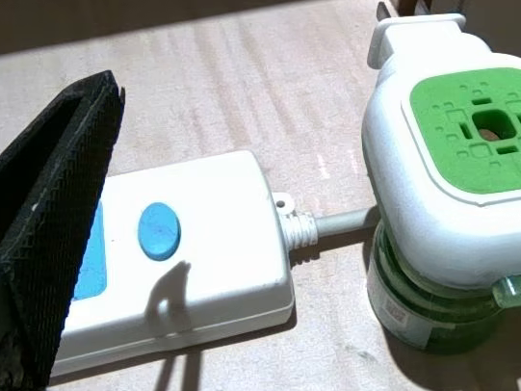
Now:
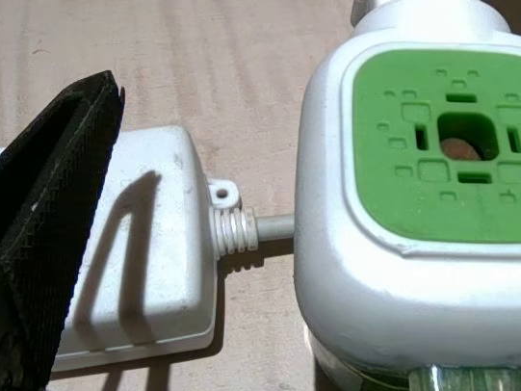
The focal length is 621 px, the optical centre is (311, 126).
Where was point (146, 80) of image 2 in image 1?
[201, 119]
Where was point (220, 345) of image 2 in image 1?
[294, 320]
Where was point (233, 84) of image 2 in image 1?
[273, 117]
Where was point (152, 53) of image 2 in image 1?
[202, 96]
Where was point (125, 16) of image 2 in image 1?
[174, 68]
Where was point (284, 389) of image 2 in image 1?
[350, 349]
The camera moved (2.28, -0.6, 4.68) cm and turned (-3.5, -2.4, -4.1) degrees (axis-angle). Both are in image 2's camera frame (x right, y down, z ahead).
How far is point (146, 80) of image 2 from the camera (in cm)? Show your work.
Match in image 1: (201, 119)
Lens distortion: small
With the camera's turn undone = (201, 119) rotated by (3.5, 2.4, 4.1) degrees = (229, 74)
Parallax in x = 229 − 146 = 83 px
Pixels from centre = 229 − 311 = -82 px
Depth = (focal length × move right − pixels from centre × move ahead) ÷ parallax = (621 × 2.28 − (-82) × 4.68) ÷ 83 = (1415.88 − (-383.76)) ÷ 83 = 1799.64 ÷ 83 = 21.7 cm
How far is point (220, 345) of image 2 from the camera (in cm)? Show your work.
Match in image 1: (294, 320)
Lens distortion: small
With the camera's turn undone = (294, 320) rotated by (3.5, 2.4, 4.1) degrees = (308, 278)
Parallax in x = 308 − 220 = 88 px
Pixels from centre = 308 − 311 = -3 px
Depth = (focal length × move right − pixels from centre × move ahead) ÷ parallax = (621 × 2.28 − (-3) × 4.68) ÷ 88 = (1415.88 − (-14.04)) ÷ 88 = 1429.92 ÷ 88 = 16.2 cm
